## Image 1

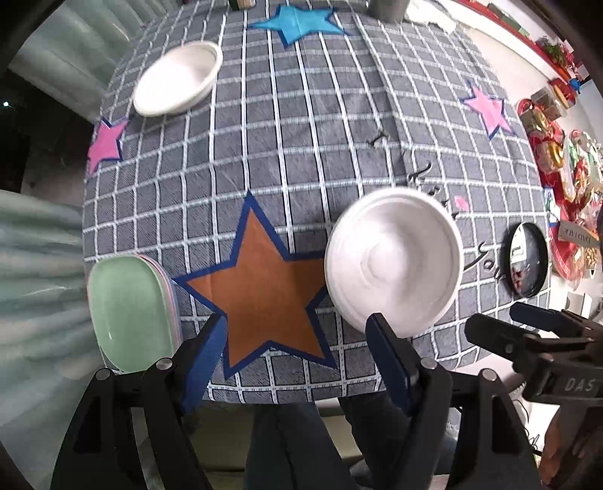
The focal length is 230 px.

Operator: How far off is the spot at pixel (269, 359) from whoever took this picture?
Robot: 8.4 in
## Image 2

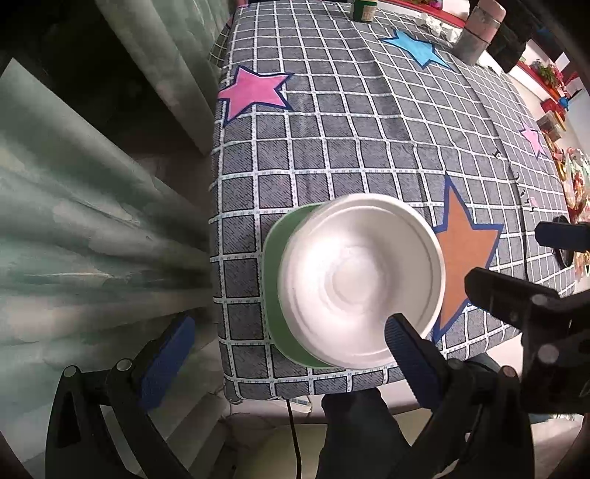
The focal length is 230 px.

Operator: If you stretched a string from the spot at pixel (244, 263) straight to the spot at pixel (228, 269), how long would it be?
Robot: 0.6 in
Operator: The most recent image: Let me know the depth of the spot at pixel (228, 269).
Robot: 7.1 in
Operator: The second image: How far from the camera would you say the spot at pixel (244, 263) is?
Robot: 7.1 in
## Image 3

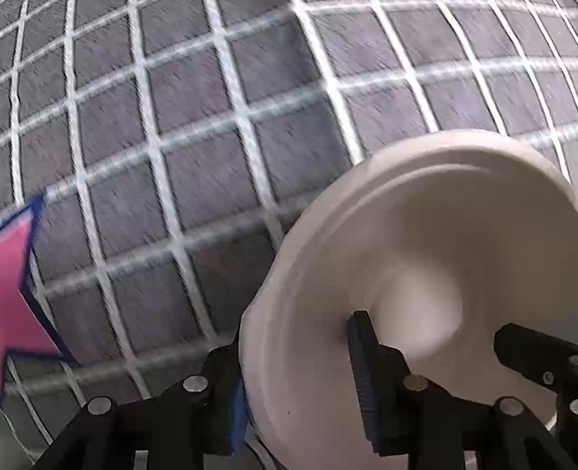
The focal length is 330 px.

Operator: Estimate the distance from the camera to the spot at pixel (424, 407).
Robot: 2.5 in
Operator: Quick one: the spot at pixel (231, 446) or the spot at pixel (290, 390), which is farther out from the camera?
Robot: the spot at pixel (290, 390)
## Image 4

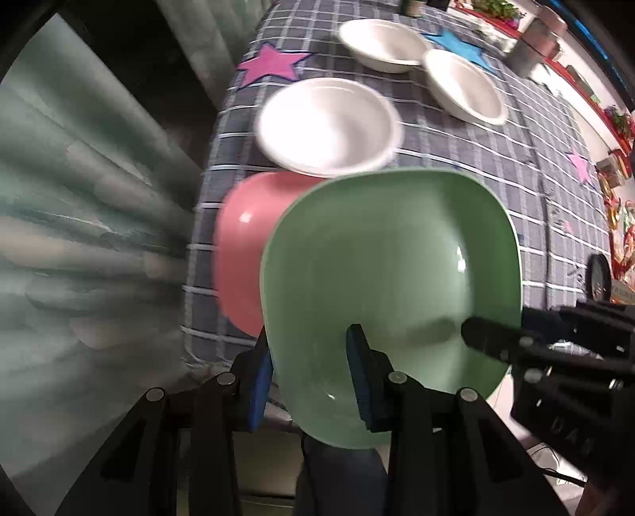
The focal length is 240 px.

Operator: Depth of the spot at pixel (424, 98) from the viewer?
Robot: 9.4 in
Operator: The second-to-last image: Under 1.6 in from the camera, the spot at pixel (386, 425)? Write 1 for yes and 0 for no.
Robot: 0
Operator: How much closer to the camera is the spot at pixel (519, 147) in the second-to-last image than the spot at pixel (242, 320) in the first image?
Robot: 5.0 in
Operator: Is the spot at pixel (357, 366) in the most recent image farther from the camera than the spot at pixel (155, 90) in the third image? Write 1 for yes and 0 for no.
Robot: 0
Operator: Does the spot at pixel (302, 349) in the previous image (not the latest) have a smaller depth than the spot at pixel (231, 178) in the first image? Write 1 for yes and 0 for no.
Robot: 1
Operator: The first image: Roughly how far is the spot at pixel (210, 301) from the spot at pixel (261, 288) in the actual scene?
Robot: 2.2 in
